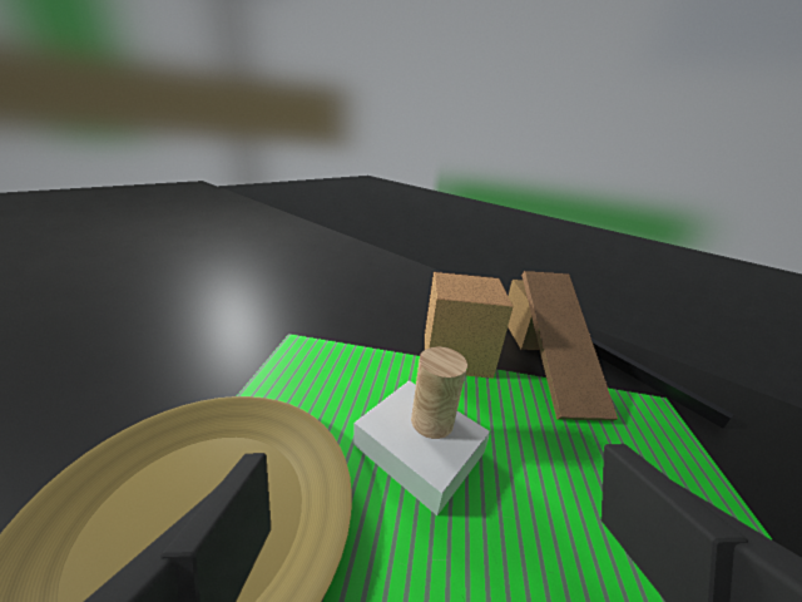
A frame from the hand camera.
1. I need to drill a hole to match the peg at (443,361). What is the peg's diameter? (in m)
0.033
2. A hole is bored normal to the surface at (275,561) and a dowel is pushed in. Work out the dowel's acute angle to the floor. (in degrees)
90
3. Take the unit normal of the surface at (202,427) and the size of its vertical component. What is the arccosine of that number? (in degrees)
22
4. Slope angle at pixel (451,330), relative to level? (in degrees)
90
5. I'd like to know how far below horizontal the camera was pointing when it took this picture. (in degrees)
28
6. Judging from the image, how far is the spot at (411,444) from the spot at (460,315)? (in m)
0.125
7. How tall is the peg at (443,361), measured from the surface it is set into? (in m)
0.058
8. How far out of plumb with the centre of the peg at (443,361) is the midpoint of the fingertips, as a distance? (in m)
0.120
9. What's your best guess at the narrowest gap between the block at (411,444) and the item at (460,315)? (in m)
0.046
